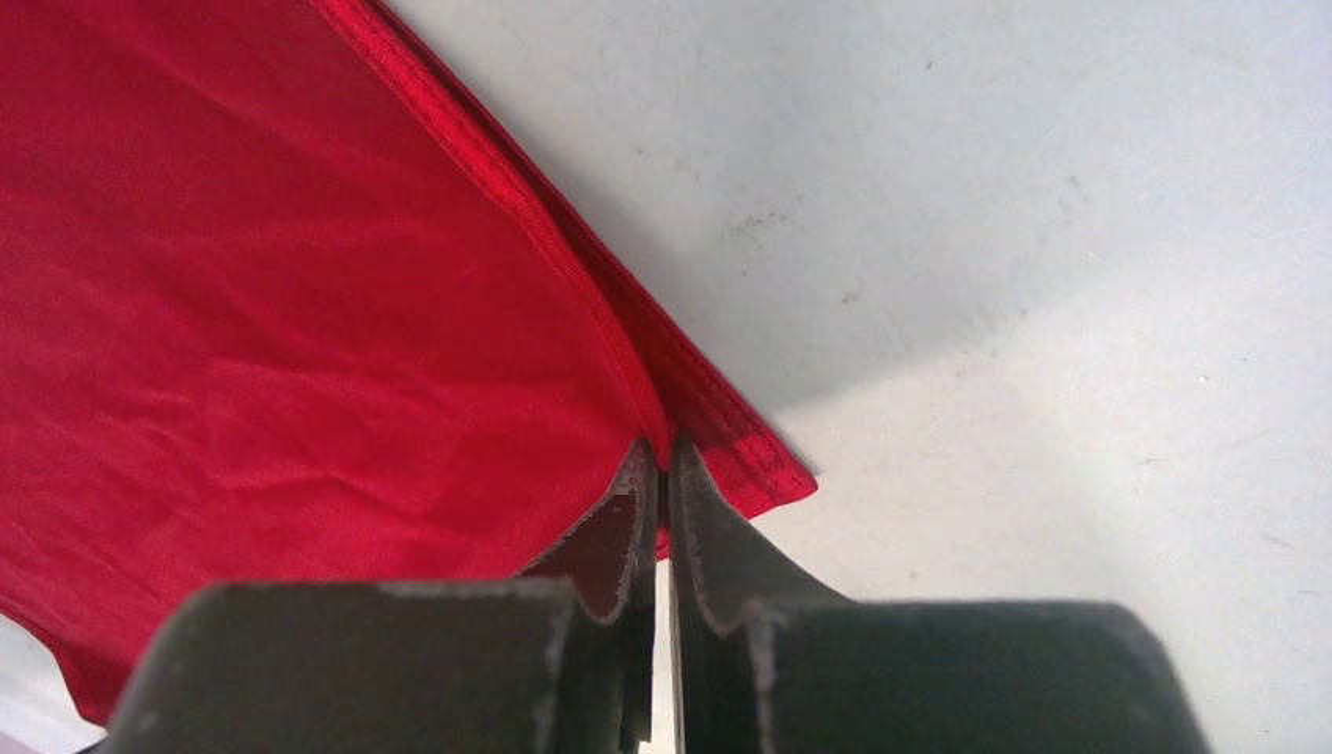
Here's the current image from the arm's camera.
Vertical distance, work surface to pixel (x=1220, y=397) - 0 millimetres
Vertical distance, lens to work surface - 108 millimetres
